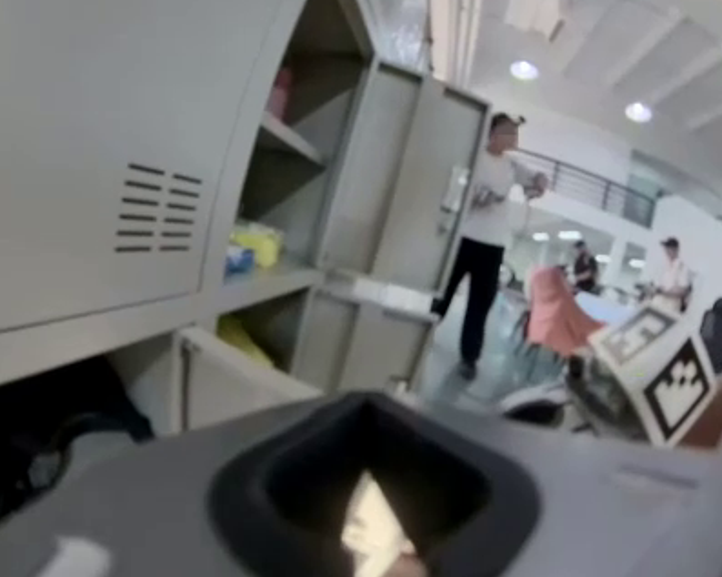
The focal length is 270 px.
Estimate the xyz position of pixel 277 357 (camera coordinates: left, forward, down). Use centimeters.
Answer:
(18.7, 59.9, 15.7)

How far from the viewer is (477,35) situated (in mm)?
3459

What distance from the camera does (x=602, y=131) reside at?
4.272 meters

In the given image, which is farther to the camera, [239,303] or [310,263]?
[310,263]

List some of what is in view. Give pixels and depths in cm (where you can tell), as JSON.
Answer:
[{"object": "open lockers", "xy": [308, 192], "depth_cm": 52.3}, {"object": "closed door", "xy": [17, 99]}]

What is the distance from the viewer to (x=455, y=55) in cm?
401.3

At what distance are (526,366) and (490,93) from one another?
18.459 ft

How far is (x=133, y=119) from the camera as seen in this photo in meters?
0.120

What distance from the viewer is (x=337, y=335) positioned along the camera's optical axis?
538 mm

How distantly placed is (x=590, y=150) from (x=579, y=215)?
1535 mm

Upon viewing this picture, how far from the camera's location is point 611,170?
174.24 inches

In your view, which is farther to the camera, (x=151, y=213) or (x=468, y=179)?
(x=468, y=179)

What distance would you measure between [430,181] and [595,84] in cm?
686.6

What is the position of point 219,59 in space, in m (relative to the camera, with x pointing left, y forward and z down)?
(0.110, 0.152, -0.172)

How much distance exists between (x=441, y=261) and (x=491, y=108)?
1.094ft

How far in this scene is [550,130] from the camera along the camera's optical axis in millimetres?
4624

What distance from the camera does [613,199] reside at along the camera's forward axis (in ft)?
14.884

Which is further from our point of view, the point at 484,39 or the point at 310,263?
the point at 484,39
